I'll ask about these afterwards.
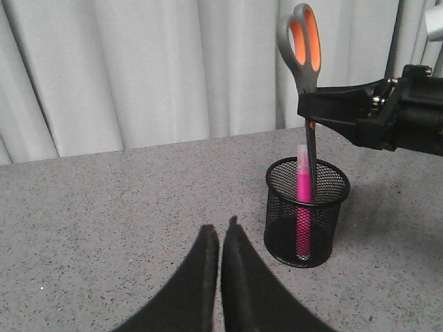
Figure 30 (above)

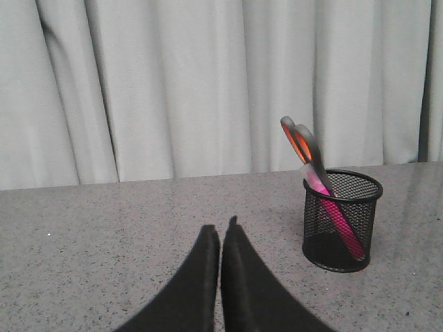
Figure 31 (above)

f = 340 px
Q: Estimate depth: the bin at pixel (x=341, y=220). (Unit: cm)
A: 38.2 cm
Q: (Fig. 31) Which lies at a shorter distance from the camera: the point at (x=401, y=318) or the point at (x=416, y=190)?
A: the point at (x=401, y=318)
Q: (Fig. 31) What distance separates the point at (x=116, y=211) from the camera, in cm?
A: 54.6 cm
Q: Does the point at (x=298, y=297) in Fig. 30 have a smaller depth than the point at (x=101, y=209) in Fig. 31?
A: yes
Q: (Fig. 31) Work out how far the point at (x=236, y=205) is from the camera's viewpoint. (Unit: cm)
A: 56.3 cm
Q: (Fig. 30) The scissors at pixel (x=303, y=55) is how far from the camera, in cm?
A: 30.4 cm
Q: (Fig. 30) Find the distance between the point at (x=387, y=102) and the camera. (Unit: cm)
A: 26.7 cm
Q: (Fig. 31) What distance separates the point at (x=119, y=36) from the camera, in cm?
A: 56.9 cm
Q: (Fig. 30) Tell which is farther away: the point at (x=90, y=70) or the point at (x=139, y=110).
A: the point at (x=139, y=110)
